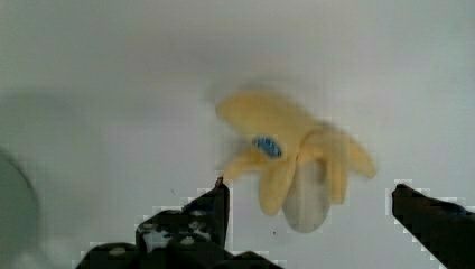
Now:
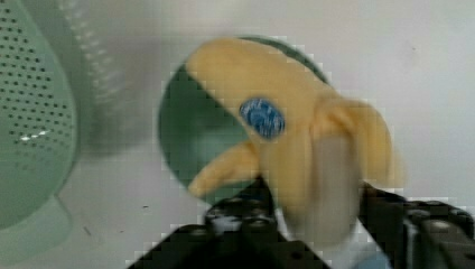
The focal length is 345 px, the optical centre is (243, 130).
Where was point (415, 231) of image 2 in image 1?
on the gripper
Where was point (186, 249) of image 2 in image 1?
on the gripper
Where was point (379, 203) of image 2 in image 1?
on the gripper
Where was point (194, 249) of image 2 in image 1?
on the gripper
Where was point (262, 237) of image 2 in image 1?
on the gripper
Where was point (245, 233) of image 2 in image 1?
on the gripper
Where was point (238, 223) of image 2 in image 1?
on the gripper
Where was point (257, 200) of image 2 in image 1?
on the gripper
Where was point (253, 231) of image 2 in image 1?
on the gripper
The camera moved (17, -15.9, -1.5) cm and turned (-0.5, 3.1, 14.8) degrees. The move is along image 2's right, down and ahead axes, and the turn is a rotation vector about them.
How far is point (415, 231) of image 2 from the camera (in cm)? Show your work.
In image 1: it moves with the camera, so can't triangulate
Estimated depth: about 11.7 cm
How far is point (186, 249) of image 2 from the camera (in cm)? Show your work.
In image 1: it moves with the camera, so can't triangulate
Estimated depth: about 9.6 cm
